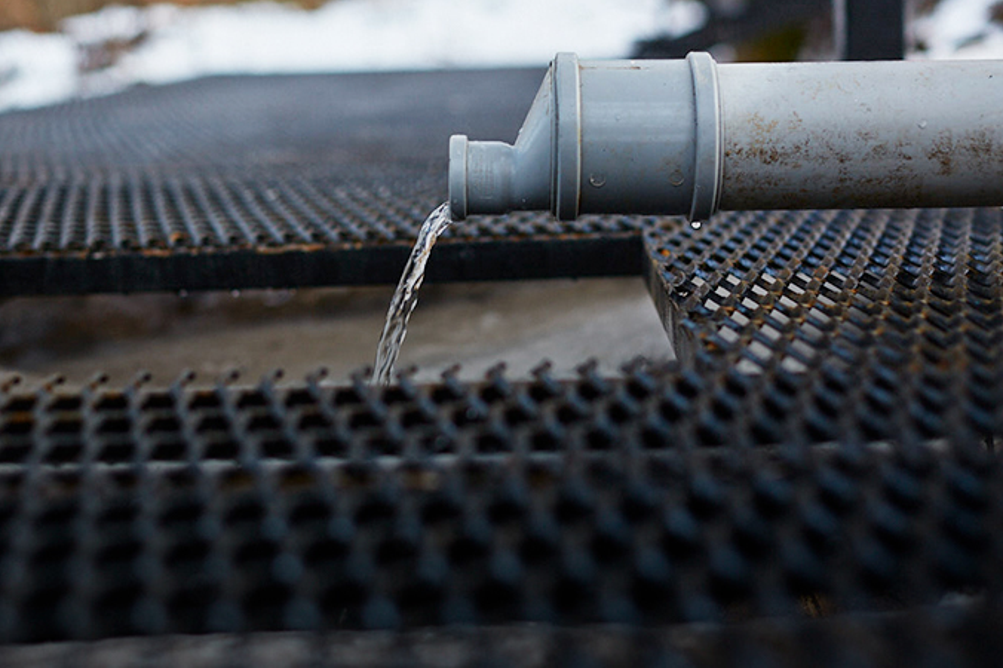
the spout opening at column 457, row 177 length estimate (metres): 0.063
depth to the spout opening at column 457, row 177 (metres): 0.888
